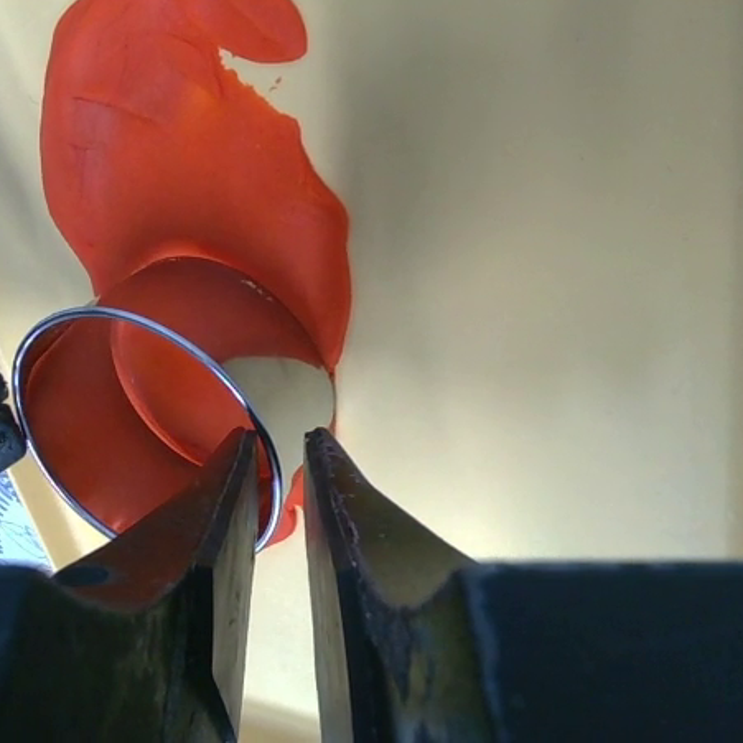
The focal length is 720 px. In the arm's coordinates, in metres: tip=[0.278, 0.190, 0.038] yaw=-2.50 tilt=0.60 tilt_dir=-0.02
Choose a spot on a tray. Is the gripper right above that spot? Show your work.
Tray: pixel (546, 101)
Where the gripper would land: (290, 431)
Gap right in the picture: about 0.037 m
Gap up in the picture: about 0.067 m
Picture right, in the arm's axes = (cos(yaw), sin(yaw)) = (cos(-2.50), sin(-2.50)) = (-0.801, -0.598)
Picture up, in the arm's axes = (-sin(yaw), cos(yaw)) = (0.598, -0.801)
Move = gap right * picture right + gap up * picture up = 0.037 * (-0.801, -0.598) + 0.067 * (0.598, -0.801) = (0.010, -0.076) m
Target = tip + move = (0.278, 0.190) + (0.010, -0.076) = (0.288, 0.114) m
Distance to move = sqrt(0.010^2 + (-0.076)^2) = 0.077 m
Lined up (within 0.02 m)? 0.077 >= 0.02, so no
